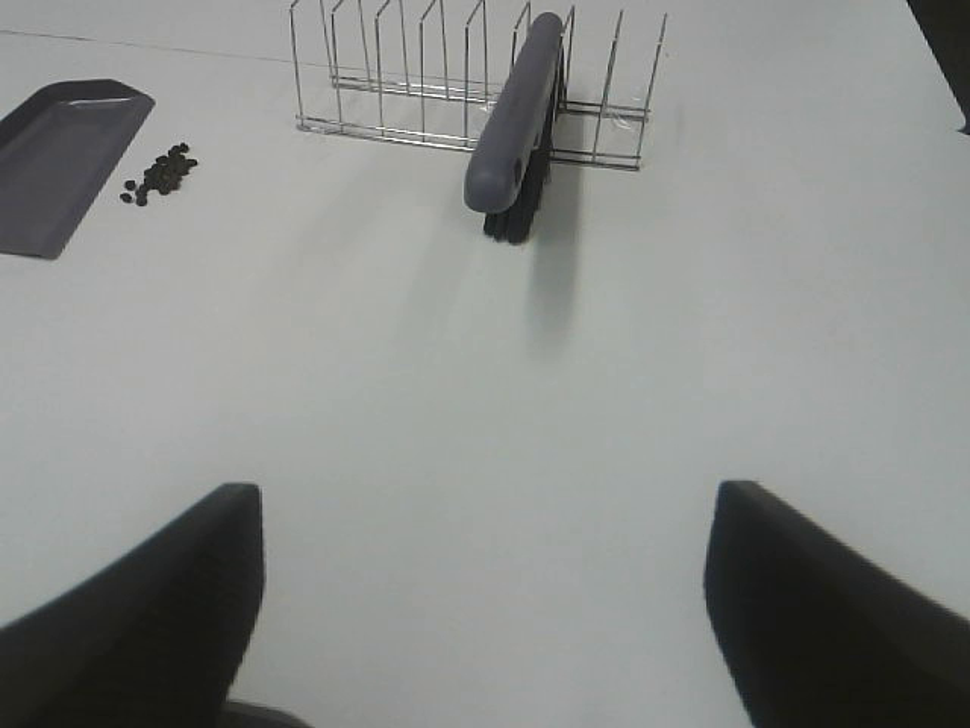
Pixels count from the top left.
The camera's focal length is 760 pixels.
Lining up the fingers on the brush near (516, 114) means moving them 2.6cm right and 3.5cm up.
